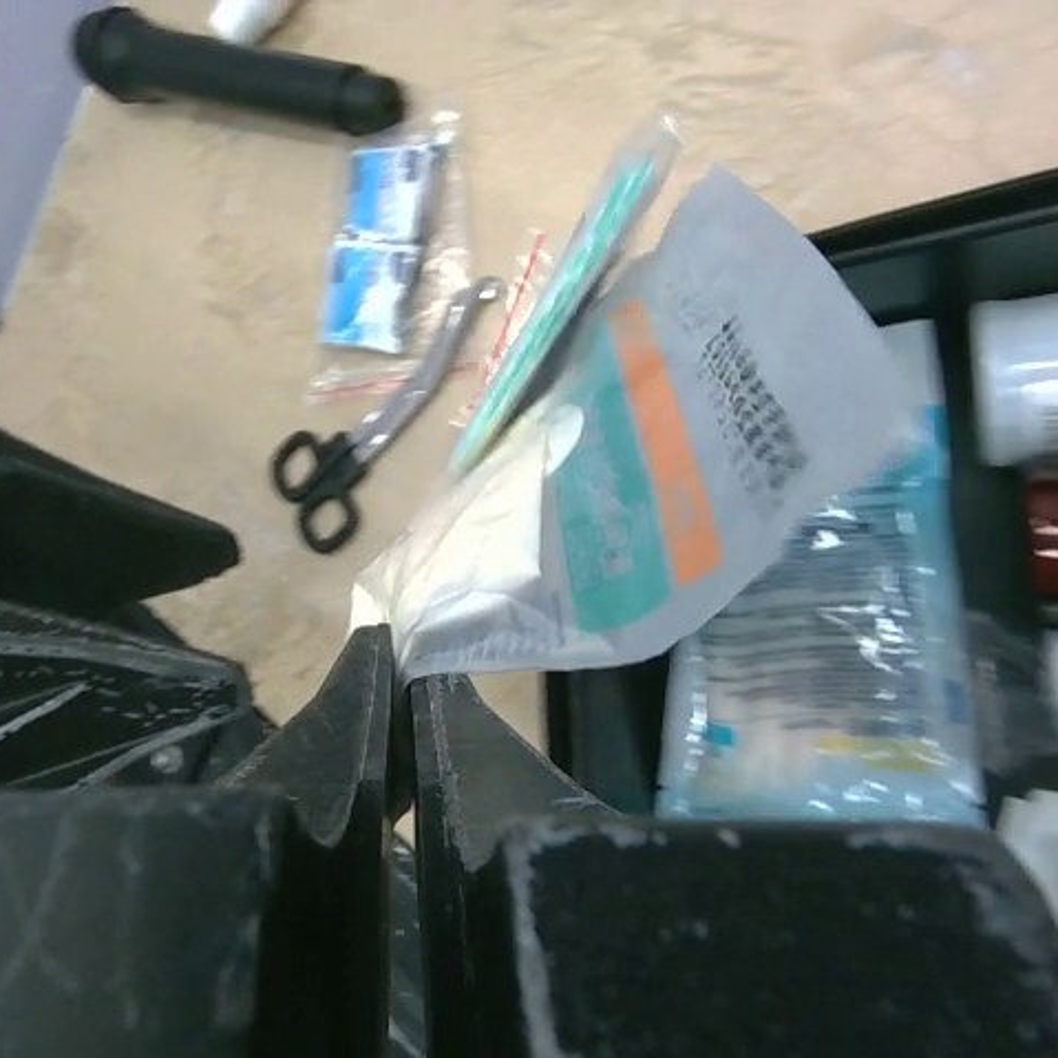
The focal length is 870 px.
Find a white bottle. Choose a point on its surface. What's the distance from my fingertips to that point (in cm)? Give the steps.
Where the fingertips would meet: at (404, 648), depth ≈ 14.9 cm
White bottle: at (1041, 376), depth ≈ 21.8 cm
Ahead = object depth − fingertip depth = 21.8 − 14.9 = 6.9 cm
Right of the fingertips ≈ 16.1 cm
Down from the fingertips ≈ -6.0 cm
Straight-line distance = √(ahead² + right² + down²) = √(6.9² + 16.1² + (-6.0)²) = 18.5 cm
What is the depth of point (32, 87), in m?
0.590
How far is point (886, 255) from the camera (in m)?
0.213
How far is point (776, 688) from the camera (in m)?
0.270
